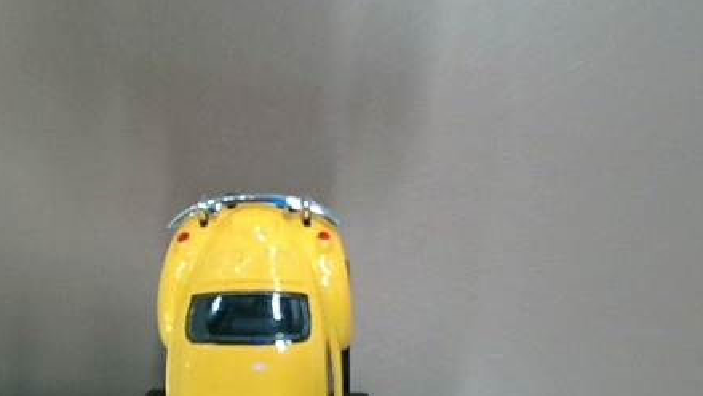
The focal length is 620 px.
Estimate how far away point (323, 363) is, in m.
0.132
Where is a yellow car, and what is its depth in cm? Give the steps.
Position in the image: (254, 304)
Edges: (166, 389), (342, 389)
Size in the image = 342 - 166 = 176 px
True size: about 3.8 cm
Distance from the camera = focal length * true size / size in the image = 620 * 3.8 / 176 = 13.4 cm
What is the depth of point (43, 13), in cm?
20.9
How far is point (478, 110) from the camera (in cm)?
20.9
